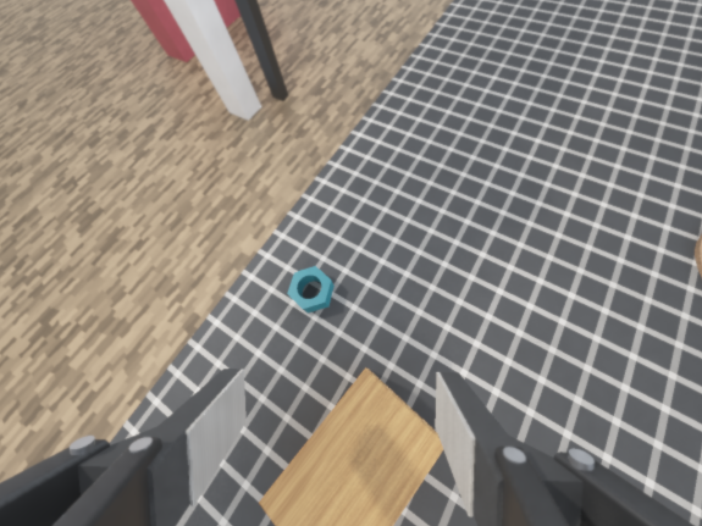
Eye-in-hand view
**Question:** Given the spot at pixel 166,239 and the nut near 303,282, return the one closer to the camera.
**Answer:** nut near 303,282

**Question:** Now find how far the block near 354,471 is from the nut near 303,282. [centimeters] Digits only.
**Answer:** 13.4

**Question:** What's the camera depth reading for the block near 354,471? [centimeters] Digits only.
**Answer:** 15.5

**Question:** What is the range offset of the spot at pixel 528,292 behind the spot at pixel 535,416? [centimeters] Digits only.
**Answer:** 3.0

